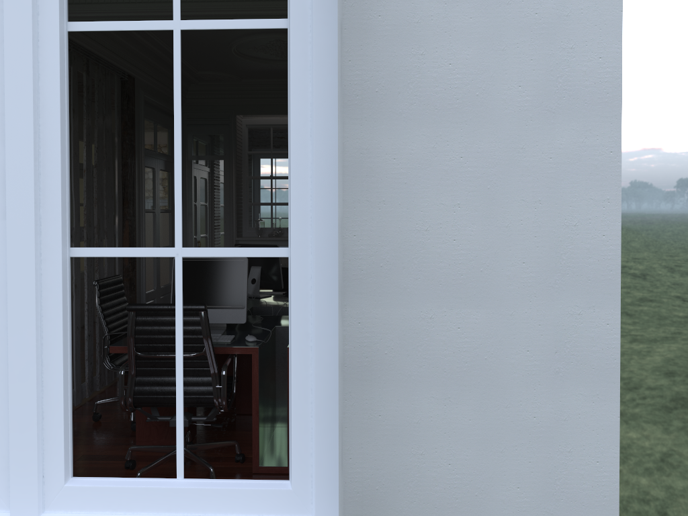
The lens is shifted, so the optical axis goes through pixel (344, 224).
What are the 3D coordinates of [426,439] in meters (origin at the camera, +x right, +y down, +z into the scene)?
(0.21, 0.55, 1.53)

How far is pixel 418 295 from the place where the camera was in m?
1.52

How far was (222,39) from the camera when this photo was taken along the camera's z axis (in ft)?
16.9

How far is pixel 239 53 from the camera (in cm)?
556

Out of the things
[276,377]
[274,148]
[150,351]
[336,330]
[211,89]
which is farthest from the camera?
[274,148]

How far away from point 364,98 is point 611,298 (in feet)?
2.64

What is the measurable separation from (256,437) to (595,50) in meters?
2.78

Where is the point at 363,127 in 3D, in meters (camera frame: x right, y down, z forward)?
(0.05, -0.25, 1.52)

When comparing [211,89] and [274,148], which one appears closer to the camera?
[211,89]

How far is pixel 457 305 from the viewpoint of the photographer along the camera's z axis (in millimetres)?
1515

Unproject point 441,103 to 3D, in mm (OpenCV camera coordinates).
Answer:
(246, -306, 1507)

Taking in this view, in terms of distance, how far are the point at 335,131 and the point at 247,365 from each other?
3355 millimetres

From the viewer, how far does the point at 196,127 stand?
278 inches

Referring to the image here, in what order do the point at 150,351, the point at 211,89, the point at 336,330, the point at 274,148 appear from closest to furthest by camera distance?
the point at 336,330
the point at 150,351
the point at 211,89
the point at 274,148

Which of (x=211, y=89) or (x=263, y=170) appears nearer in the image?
(x=211, y=89)

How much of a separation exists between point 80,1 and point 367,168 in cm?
318

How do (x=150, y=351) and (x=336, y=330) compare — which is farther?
(x=150, y=351)

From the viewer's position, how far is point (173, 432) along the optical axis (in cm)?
382

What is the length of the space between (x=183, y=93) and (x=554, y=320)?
6143mm

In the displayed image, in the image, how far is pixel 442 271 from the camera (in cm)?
151

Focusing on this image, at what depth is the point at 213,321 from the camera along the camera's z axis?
3741mm

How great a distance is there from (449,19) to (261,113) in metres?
5.73

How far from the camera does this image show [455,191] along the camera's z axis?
4.95 feet
